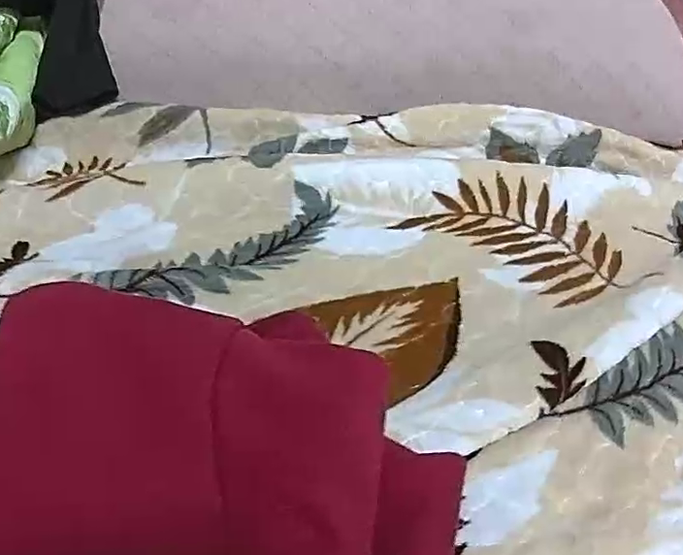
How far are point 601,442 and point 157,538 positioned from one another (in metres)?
0.225

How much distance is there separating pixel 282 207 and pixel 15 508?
318 mm

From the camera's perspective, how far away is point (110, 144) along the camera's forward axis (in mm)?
571

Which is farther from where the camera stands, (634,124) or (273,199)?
(634,124)

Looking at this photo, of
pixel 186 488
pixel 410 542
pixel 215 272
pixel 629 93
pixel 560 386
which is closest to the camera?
pixel 186 488

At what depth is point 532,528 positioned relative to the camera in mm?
239

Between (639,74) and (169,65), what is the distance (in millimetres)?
476

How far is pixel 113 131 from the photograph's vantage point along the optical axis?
57.0 cm

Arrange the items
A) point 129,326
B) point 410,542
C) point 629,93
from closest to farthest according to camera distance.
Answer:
point 410,542 → point 129,326 → point 629,93

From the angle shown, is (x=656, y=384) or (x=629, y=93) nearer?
(x=656, y=384)

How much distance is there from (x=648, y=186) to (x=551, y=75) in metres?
0.142

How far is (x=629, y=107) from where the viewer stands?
55.0cm

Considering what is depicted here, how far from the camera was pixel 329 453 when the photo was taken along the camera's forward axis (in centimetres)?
20.4

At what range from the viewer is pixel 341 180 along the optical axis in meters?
0.459

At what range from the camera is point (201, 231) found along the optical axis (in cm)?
43.8

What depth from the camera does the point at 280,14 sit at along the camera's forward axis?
56.1 cm

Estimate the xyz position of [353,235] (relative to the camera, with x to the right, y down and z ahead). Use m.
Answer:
(0.009, -0.030, 0.431)

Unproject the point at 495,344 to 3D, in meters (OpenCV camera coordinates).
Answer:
(0.089, 0.035, 0.339)

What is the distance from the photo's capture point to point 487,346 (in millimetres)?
338

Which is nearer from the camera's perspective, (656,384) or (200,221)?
(656,384)

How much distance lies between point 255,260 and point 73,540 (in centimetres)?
25.9

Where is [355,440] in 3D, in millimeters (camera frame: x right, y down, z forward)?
(6, 58, 210)

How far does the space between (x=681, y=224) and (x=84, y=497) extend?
50.8 centimetres
